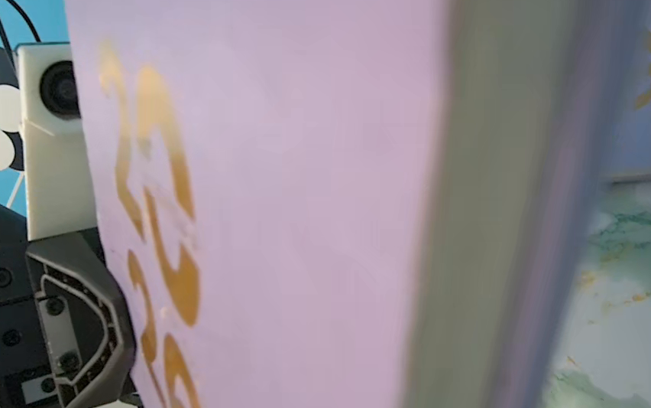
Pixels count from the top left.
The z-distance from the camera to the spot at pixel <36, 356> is 21.1 cm.
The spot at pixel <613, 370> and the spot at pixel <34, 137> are 30.6 cm apart.
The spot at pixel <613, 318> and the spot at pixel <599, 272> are 3.1 cm apart.
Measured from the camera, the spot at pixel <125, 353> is 18.8 cm away.
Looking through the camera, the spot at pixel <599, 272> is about 32.1 cm away.
